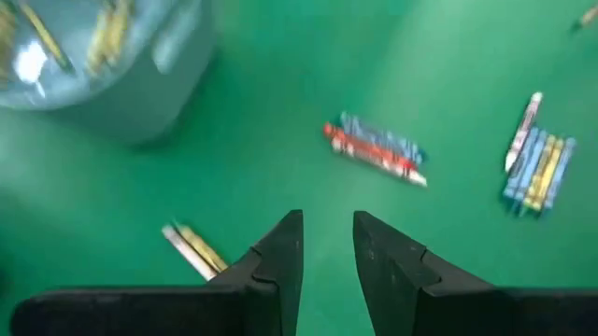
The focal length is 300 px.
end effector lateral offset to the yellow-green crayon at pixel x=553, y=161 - Right 22.9 cm.
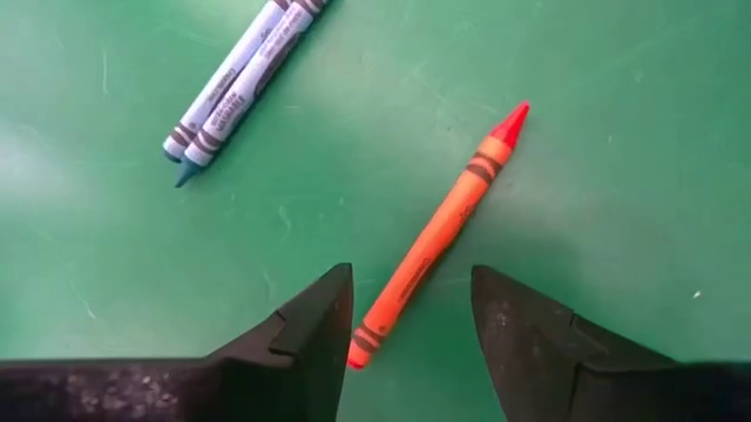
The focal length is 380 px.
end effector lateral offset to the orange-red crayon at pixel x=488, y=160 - Right 2.2 cm.
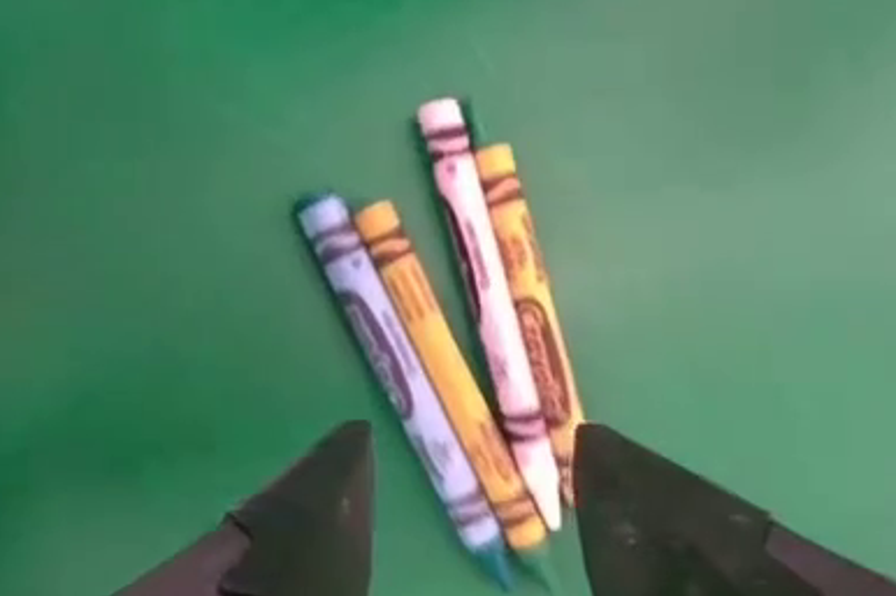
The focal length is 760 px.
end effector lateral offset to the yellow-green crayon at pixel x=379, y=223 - Left 1.6 cm.
